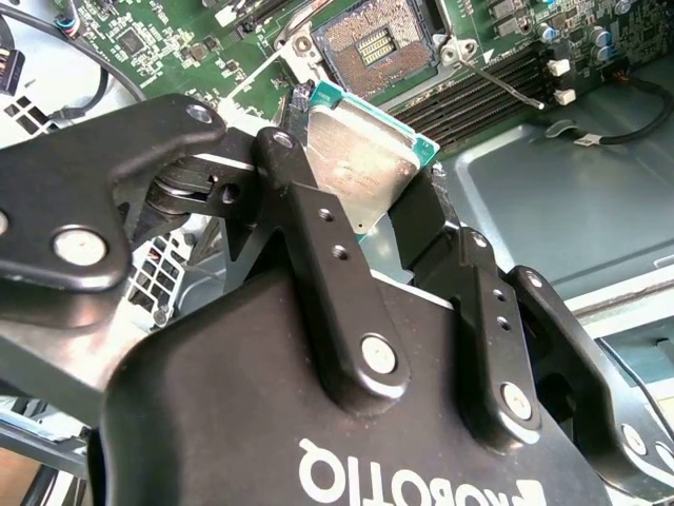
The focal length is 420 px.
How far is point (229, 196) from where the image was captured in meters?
0.101

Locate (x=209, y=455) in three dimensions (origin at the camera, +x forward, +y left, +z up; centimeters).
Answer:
(4.5, 1.4, -2.2)

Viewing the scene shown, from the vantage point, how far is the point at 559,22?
0.759 feet

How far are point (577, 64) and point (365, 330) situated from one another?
26.4 centimetres

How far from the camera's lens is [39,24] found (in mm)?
221

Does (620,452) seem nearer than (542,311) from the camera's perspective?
Yes

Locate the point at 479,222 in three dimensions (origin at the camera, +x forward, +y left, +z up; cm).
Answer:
(24.1, -8.3, 1.7)

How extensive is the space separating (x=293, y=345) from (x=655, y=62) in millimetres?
297

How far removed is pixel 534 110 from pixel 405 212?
196mm

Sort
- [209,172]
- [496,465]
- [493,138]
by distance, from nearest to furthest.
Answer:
[496,465] → [209,172] → [493,138]

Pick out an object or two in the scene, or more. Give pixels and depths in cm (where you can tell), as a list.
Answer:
- thin locking lever [495,76]
- cpu [363,158]: 12.5 cm

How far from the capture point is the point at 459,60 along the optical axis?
9.56 inches

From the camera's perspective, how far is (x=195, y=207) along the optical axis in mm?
99

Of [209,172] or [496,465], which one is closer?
[496,465]

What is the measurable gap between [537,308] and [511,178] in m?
0.178

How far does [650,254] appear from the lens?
0.608ft

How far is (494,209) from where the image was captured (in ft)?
0.801

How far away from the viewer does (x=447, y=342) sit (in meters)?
0.075
